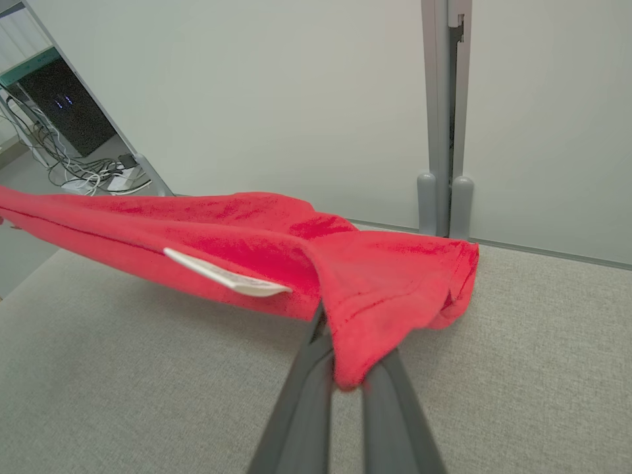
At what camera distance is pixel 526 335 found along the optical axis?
24.9 cm

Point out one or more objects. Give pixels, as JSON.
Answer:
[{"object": "white label", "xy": [228, 276]}]

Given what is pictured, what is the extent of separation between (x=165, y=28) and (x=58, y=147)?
1515 millimetres

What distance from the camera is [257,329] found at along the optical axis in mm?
323

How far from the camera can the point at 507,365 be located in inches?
9.26

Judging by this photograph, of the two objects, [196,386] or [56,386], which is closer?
[196,386]

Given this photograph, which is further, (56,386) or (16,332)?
(16,332)

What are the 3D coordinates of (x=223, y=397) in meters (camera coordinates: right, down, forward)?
(-0.081, 0.140, 0.280)

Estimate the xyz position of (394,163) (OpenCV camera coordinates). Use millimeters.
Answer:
(162, -152, 673)

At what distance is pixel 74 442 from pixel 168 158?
0.939 meters

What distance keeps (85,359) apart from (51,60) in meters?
1.927

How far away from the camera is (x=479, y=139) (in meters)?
0.548

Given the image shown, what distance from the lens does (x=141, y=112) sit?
971 millimetres

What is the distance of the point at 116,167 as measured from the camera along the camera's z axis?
161.2 centimetres

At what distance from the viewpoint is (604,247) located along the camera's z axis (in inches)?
21.94

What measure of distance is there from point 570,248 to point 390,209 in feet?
1.239

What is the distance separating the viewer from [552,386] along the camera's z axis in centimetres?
21.5

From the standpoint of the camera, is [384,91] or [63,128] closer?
[384,91]
